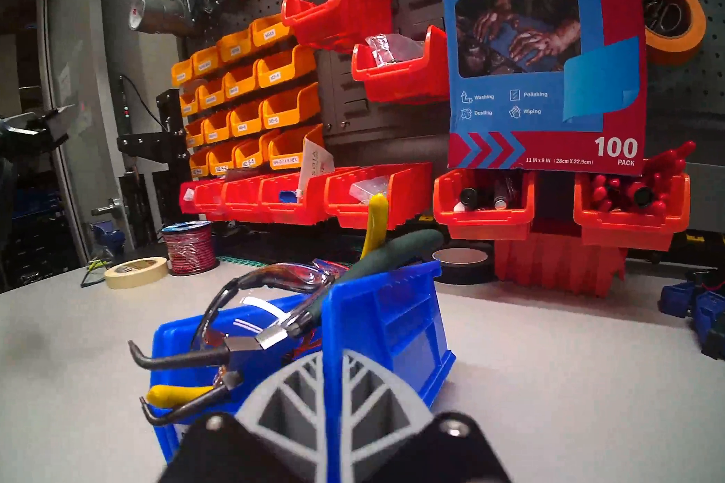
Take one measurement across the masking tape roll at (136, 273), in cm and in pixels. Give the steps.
True size ≈ 11.0 cm
Edge pixels: (105, 280), (166, 266)
Size in pixels = √((166 − 105)² + (280 − 266)²) = 63 px
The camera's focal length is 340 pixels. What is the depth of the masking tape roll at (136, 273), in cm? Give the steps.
Depth = focal length × true size / size in pixels = 340 × 11.0 / 63 = 59.4 cm
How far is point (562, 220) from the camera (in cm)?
41.0
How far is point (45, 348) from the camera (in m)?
0.375
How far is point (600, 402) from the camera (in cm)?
21.5
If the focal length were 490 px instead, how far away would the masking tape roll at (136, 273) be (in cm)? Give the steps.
Depth = focal length × true size / size in pixels = 490 × 11.0 / 63 = 85.6 cm
